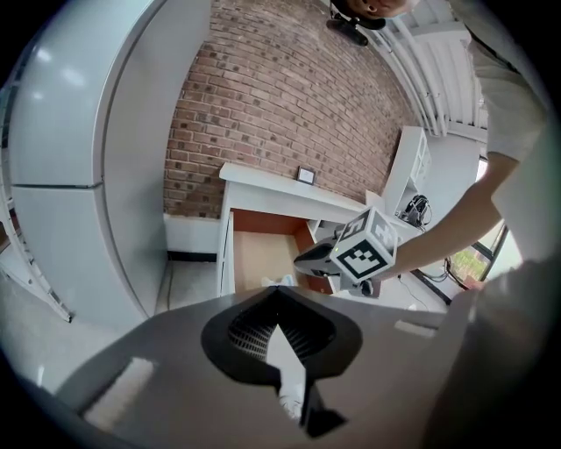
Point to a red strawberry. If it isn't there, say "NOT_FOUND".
NOT_FOUND
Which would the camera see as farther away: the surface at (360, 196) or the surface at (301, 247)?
The surface at (360, 196)
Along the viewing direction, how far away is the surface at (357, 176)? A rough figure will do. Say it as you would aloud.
Forty-eight inches
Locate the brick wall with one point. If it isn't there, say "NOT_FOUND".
(262, 105)
